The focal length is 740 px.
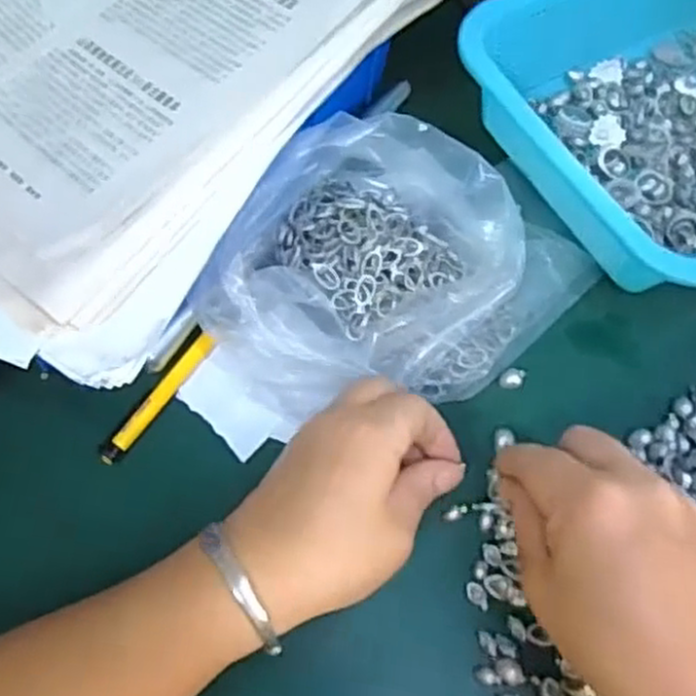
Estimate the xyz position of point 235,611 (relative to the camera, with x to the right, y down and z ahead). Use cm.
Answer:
(-4.3, 9.8, 28.2)

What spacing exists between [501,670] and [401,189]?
238 mm

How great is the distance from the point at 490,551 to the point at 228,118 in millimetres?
229

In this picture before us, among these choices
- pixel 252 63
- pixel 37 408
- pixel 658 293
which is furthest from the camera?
pixel 658 293

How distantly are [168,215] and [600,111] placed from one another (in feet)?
0.953

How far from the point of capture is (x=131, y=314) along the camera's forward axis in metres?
0.286

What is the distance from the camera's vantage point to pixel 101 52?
0.325m

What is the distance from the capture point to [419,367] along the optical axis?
1.235 ft

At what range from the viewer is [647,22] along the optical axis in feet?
1.550

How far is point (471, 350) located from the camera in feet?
1.286

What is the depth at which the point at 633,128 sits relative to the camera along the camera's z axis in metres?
0.446

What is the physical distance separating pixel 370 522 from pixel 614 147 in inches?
10.98

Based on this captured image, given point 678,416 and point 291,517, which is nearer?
point 291,517

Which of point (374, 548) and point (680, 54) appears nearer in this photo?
point (374, 548)

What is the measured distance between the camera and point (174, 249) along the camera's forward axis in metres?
0.292

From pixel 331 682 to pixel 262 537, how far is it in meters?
0.087

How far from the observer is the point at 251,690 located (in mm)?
329

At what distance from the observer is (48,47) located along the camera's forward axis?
325 millimetres

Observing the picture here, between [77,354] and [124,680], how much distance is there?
0.118 meters

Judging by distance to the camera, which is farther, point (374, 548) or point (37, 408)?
point (37, 408)

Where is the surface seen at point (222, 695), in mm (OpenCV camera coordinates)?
(-55, 148, 327)

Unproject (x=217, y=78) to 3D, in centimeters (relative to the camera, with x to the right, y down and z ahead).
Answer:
(-5.8, -12.0, 31.4)

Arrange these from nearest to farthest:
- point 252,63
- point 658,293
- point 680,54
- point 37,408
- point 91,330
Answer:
point 91,330
point 252,63
point 37,408
point 658,293
point 680,54
